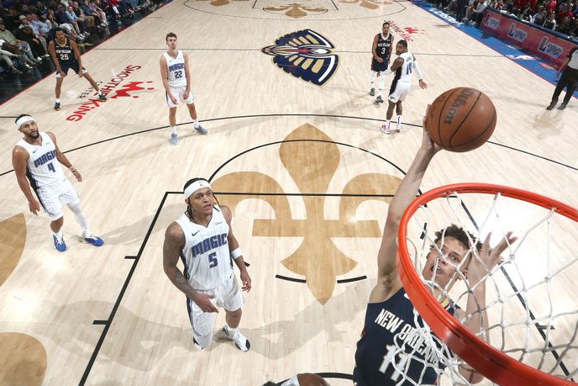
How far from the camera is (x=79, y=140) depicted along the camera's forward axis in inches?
275

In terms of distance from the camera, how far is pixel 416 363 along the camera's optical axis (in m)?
2.01

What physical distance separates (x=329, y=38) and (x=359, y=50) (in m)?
1.73

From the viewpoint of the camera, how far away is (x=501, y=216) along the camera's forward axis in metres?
5.00

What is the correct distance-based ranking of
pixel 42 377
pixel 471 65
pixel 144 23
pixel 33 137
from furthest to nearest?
pixel 144 23, pixel 471 65, pixel 33 137, pixel 42 377

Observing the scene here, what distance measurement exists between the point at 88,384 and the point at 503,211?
5477 mm

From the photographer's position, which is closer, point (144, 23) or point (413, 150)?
point (413, 150)

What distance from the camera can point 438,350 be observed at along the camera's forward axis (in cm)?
187

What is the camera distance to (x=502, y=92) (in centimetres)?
931

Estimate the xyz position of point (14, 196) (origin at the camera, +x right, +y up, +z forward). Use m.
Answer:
(-4.10, -0.06, 5.56)

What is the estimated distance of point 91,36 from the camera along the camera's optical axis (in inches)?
536

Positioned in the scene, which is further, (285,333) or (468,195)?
(468,195)

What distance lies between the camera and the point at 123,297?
13.2ft

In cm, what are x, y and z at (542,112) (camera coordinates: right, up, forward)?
(607, 193, 833)

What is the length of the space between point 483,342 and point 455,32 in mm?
16763

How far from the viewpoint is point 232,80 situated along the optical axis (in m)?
9.81

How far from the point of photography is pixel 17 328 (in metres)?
3.73

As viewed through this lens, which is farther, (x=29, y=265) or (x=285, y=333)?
(x=29, y=265)

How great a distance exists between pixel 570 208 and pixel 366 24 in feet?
51.3

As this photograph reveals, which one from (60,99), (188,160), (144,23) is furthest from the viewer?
(144,23)

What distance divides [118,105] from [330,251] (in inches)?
252

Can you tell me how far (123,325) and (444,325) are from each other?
11.2 ft

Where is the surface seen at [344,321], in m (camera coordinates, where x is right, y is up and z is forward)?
(0.60, -1.36, 3.72)
